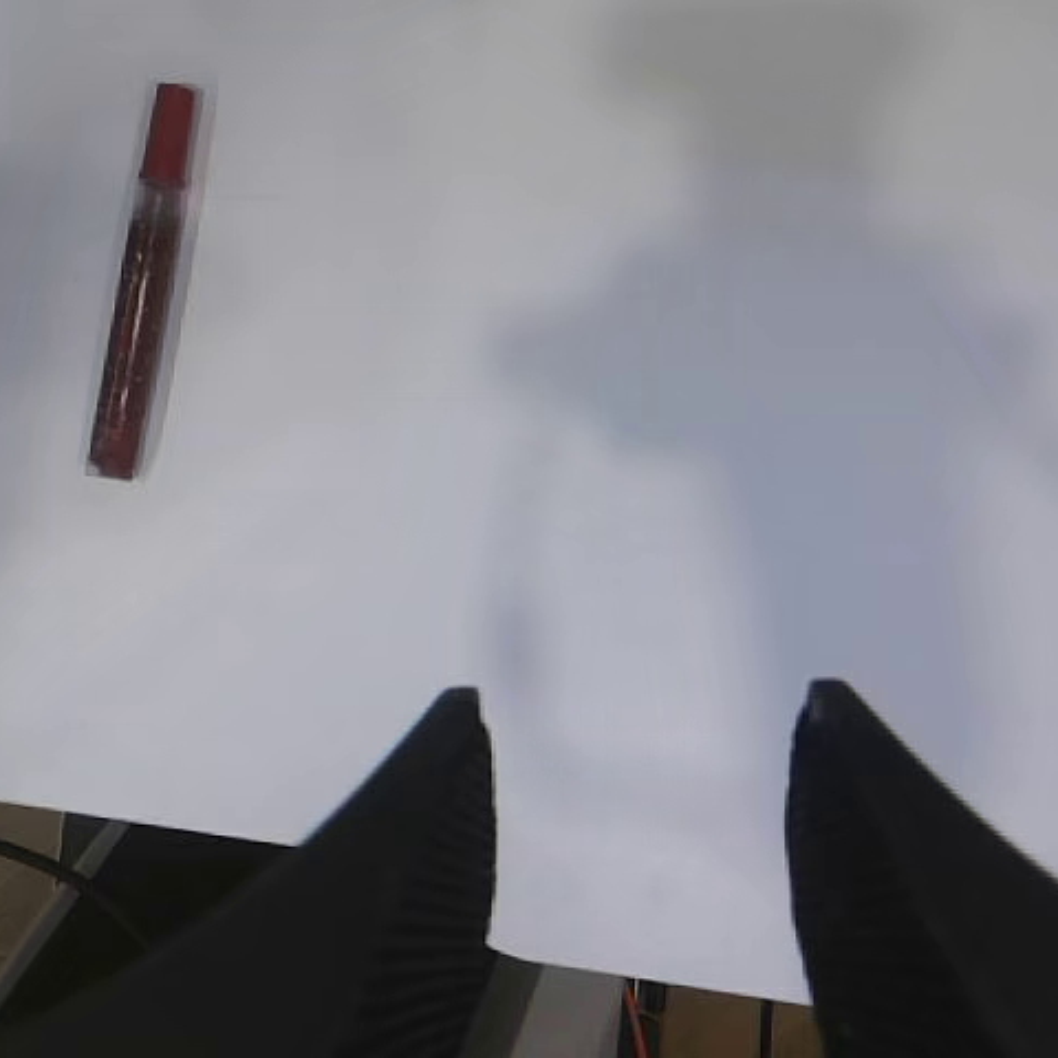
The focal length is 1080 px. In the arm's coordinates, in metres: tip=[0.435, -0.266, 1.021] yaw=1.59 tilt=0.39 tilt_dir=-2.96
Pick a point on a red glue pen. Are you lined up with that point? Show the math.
Red glue pen: pixel (142, 276)
Spot straight below the gripper: (668, 532)
Offset right in the image ≈ -0.170 m
Offset up in the image ≈ 0.084 m
Image right, in the arm's axes = (cos(yaw), sin(yaw)) = (cos(1.59), sin(1.59)) = (-0.019, 1.000)
Image up, in the arm's axes = (-sin(yaw), cos(yaw)) = (-1.000, -0.019)
Move = offset right × image right + offset up × image up = -0.170 × (-0.019, 1.000) + 0.084 × (-1.000, -0.019) = (-0.081, -0.172) m
New position = tip + move = (0.435, -0.266) + (-0.081, -0.172) = (0.354, -0.438) m
Distance to move = √((-0.081)² + (-0.172)²) = 0.190 m
Lined up (within 0.02 m)? 0.190 ≥ 0.02, so no
